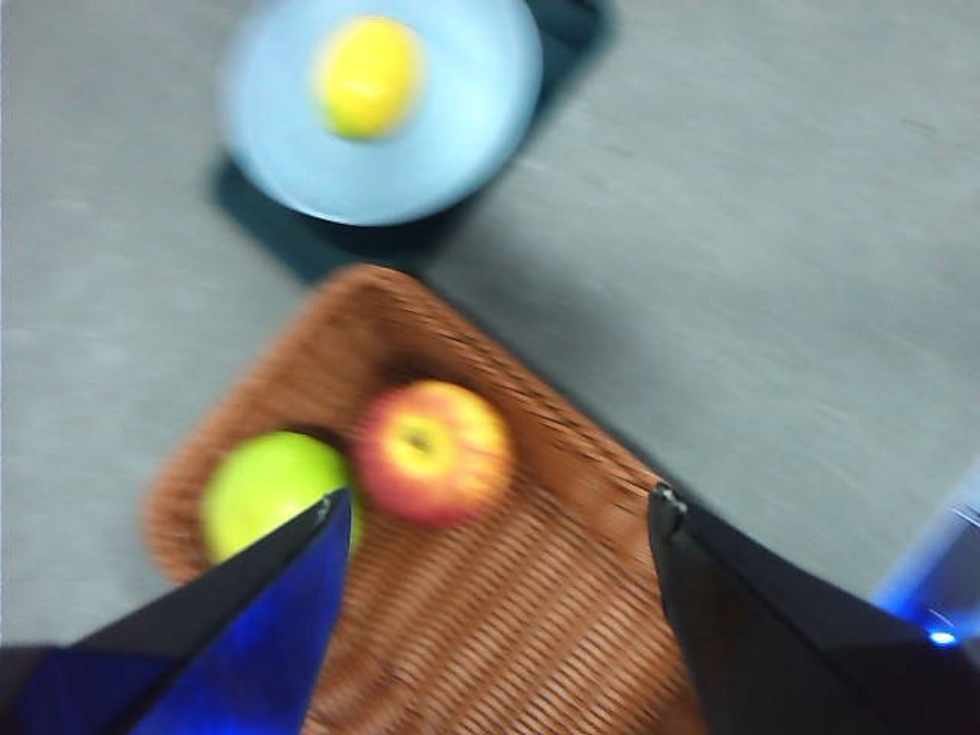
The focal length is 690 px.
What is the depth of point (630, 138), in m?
0.434
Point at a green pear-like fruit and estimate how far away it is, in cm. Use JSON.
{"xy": [277, 473], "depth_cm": 34.6}
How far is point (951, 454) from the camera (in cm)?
35.0
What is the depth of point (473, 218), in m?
0.445
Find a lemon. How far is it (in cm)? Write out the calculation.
Pixel: (369, 68)
Opposite edges: (311, 77), (421, 77)
Size in the image = 421 - 311 = 110 px
Real size ~ 6.7 cm
Distance from the camera = focal length * real size / size in the image = 690 * 6.7 / 110 = 42.0 cm
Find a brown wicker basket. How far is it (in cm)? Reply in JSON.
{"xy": [515, 620], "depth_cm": 36.5}
